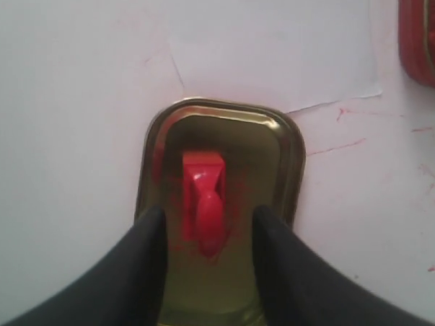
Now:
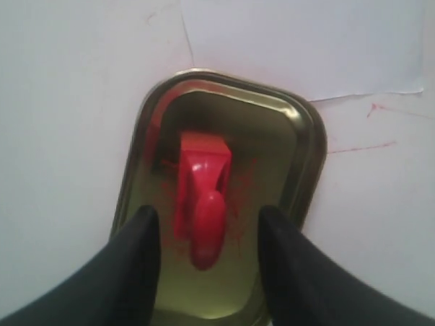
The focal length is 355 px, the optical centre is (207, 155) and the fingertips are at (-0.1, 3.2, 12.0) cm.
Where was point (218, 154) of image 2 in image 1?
[214, 165]
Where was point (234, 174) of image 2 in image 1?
[230, 182]
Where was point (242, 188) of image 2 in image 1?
[238, 193]
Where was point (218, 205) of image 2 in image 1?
[214, 202]
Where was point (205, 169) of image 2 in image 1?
[204, 177]
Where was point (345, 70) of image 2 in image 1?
[312, 84]
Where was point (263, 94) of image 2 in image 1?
[247, 112]
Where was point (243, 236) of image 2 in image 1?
[241, 234]
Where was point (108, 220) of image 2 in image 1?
[126, 226]
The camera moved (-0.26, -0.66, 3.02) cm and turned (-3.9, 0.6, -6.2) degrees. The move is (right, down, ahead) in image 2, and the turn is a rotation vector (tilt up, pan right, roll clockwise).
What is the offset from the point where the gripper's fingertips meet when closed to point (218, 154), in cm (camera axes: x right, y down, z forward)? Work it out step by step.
In image 1: (214, 165)
Lens distortion: small
With the camera's turn undone = (214, 165) rotated by (3.9, -0.6, 6.2) degrees = (210, 141)
Disparity in y = 141 − 154 = -13 px
Pixels from centre = 141 − 155 = -14 px
Depth = (focal length × move down − pixels from centre × move ahead) ÷ disparity = (355 × (-0.66) − (-14) × 3.02) ÷ (-13) = (-234.3 − (-42.28)) ÷ (-13) = -192.02 ÷ (-13) = 14.8 cm
Right of the camera = (x − centre x) × depth ÷ focal length = (218 − 207) × 14.8 ÷ 355 = 0.5 cm
Down from the camera = (y − centre y) × depth ÷ focal length = (154 − 155) × 14.8 ÷ 355 = 0.0 cm
From the fingertips = (right, down, depth) − fingertips = (0.5, 0.0, 14.8) − (-0.1, 3.2, 12.0) = (0.6, -3.2, 2.8) cm
Between the fingers? no
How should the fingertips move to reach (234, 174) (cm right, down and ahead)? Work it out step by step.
In image 1: (230, 182)
Lens distortion: small
With the camera's turn undone = (230, 182) rotated by (3.9, -0.6, 6.2) degrees = (224, 160)
Disparity in y = 160 − 174 = -14 px
Pixels from centre = 160 − 155 = 5 px
Depth = (focal length × move down − pixels from centre × move ahead) ÷ disparity = (355 × (-0.66) − 5 × 3.02) ÷ (-14) = (-234.3 − 15.1) ÷ (-14) = -249.4 ÷ (-14) = 17.8 cm
Right of the camera = (x − centre x) × depth ÷ focal length = (234 − 207) × 17.8 ÷ 355 = 1.4 cm
Down from the camera = (y − centre y) × depth ÷ focal length = (174 − 155) × 17.8 ÷ 355 = 1.0 cm
From the fingertips = (right, down, depth) − fingertips = (1.4, 1.0, 17.8) − (-0.1, 3.2, 12.0) = (1.5, -2.2, 5.8) cm
Between the fingers? no
